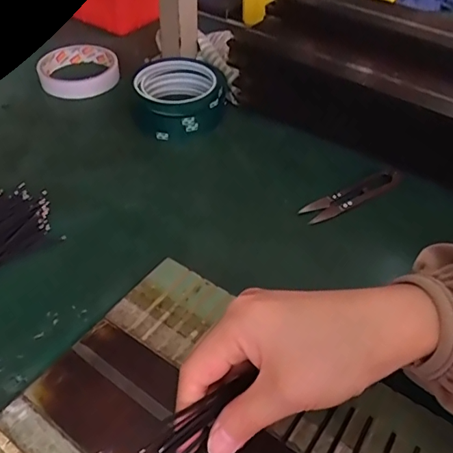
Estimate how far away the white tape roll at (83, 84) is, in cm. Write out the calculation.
Edges: (36, 71), (119, 71)
True size: about 9.5 cm
Size in the image = 119 - 36 = 83 px
Focal length: about 470 px
Distance from the camera = focal length * true size / size in the image = 470 * 9.5 / 83 = 53.8 cm
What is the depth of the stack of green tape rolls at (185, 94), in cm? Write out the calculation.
Edges: (131, 99), (225, 99)
True size: about 9.6 cm
Size in the image = 225 - 131 = 94 px
Distance from the camera = focal length * true size / size in the image = 470 * 9.6 / 94 = 48.0 cm
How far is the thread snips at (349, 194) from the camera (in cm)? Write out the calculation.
Edges: (301, 214), (396, 171)
True size: about 9.0 cm
Size in the image = sqrt((396 - 301)^2 + (214 - 171)^2) = 104 px
Distance from the camera = focal length * true size / size in the image = 470 * 9.0 / 104 = 40.7 cm
